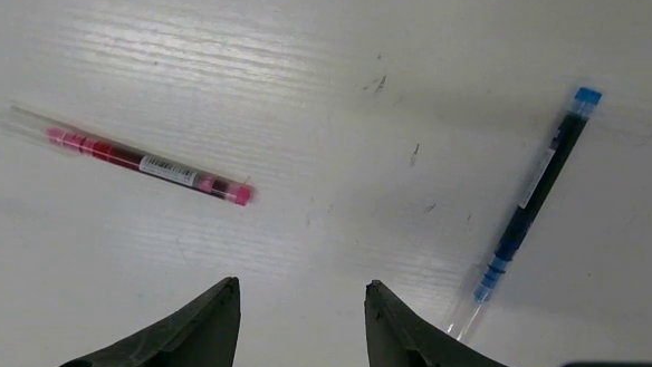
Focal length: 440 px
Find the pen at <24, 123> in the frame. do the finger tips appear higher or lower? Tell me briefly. In the frame, the finger tips appear lower than the pen at <24, 123>.
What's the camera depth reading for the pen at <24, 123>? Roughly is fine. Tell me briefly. Looks like 24 cm.
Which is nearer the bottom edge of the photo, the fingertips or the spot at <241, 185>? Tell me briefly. The fingertips are nearer the bottom of the photo than the spot at <241, 185>.
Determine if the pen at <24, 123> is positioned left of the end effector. yes
